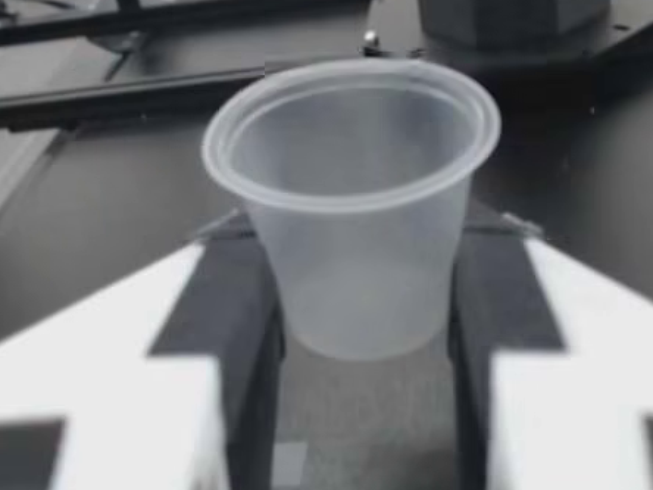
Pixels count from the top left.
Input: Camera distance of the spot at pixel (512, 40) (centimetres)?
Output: 57.2cm
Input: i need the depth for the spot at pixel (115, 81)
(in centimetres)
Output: 74.1cm
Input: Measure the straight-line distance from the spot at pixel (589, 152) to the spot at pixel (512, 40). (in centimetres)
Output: 10.6cm
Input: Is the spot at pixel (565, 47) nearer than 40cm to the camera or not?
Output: no
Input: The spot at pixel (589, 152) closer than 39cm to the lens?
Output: no
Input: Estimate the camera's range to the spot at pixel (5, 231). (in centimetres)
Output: 56.0cm
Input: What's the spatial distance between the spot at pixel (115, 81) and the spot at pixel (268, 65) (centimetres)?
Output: 14.8cm
